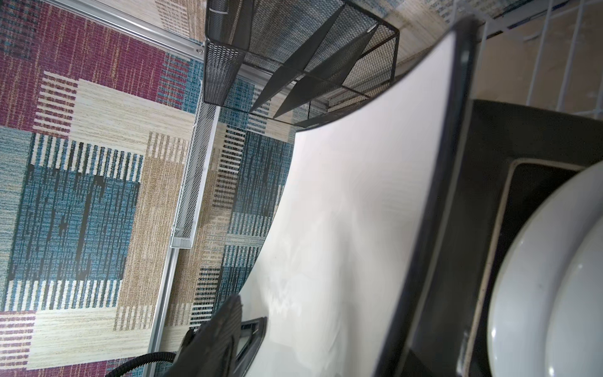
How far from the camera would you say the point at (x=477, y=155) is?
5.2 inches
I need to know: is the point at (x=360, y=356) over 2 inches from the camera? Write 1 for yes and 0 for no.
1
I want to know how far the point at (x=277, y=184) is from the camera.
29.4 inches
